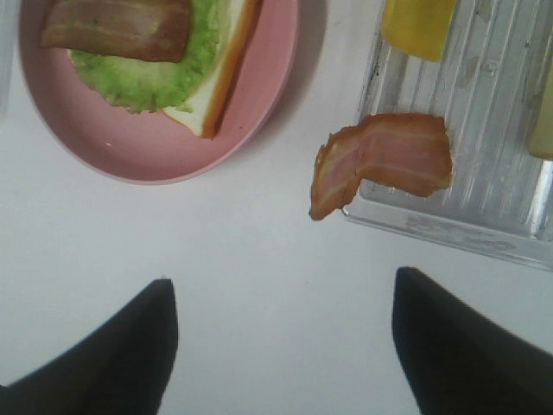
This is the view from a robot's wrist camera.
Q1. How far must the end effector move forward until its tips are level with the crust located at <235, 51>? No need to be exact.
A1. 7 inches

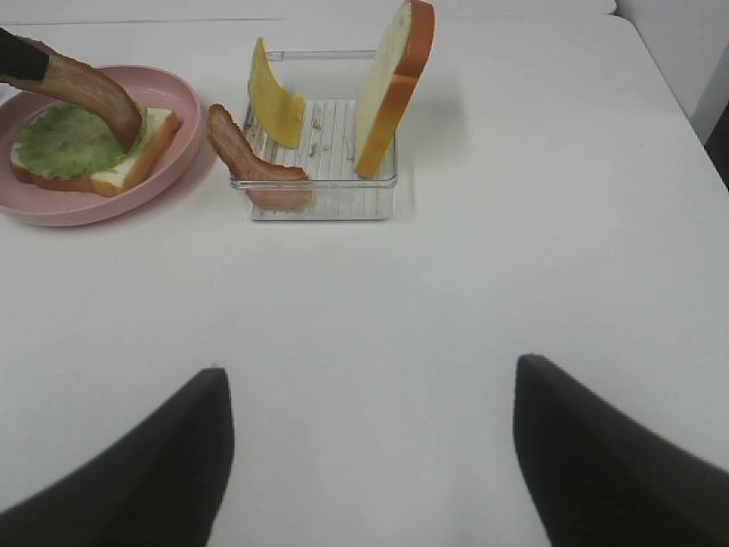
Q2. How far must the end effector move forward until its tips are level with the bacon located at <226, 137>? No need to be exact.
A2. 13 inches

